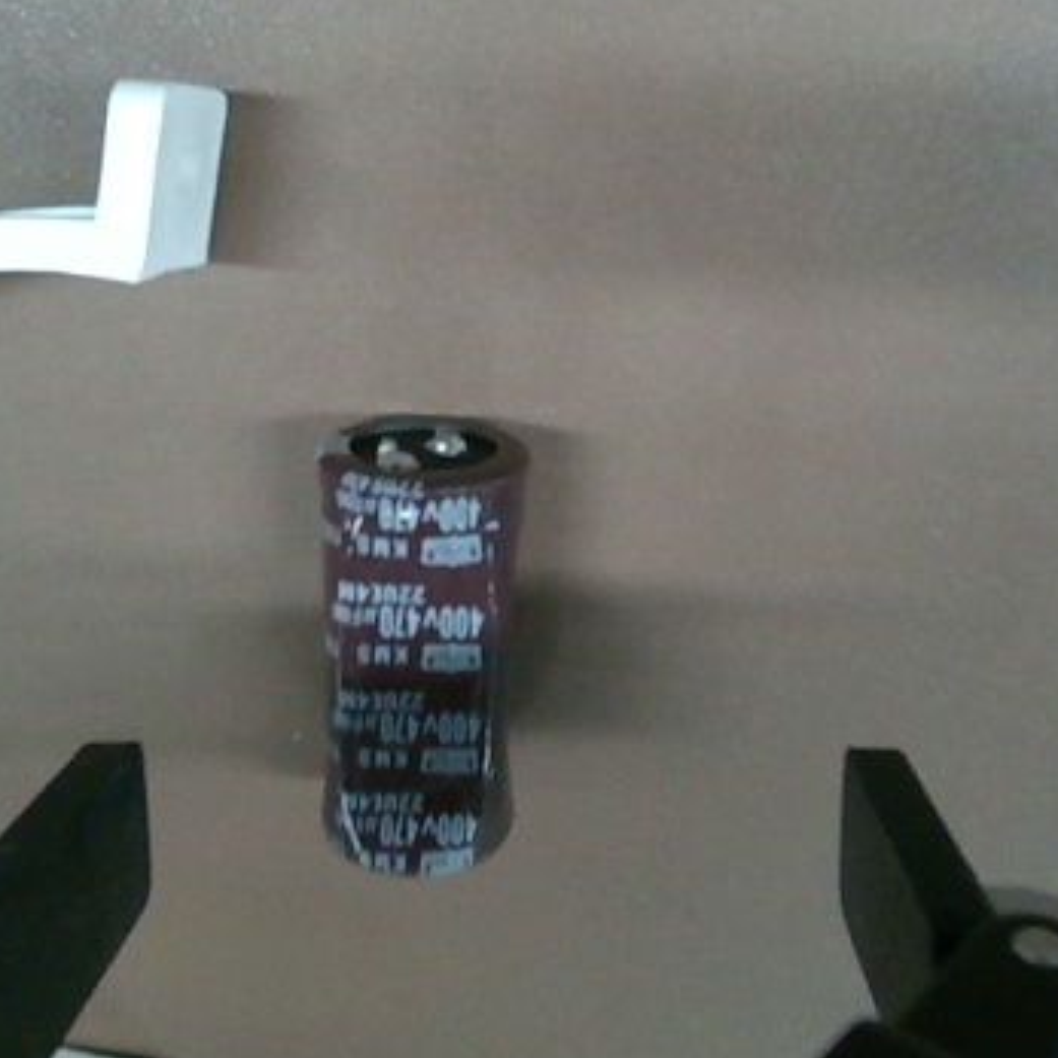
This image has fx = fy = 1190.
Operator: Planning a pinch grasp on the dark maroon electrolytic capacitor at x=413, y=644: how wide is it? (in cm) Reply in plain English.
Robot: Maybe 2.4 centimeters.
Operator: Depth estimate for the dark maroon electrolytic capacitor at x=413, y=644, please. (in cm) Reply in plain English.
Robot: Close to 16.2 centimeters.
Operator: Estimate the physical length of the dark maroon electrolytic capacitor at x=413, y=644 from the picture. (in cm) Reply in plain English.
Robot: Best guess, 6.7 centimeters.
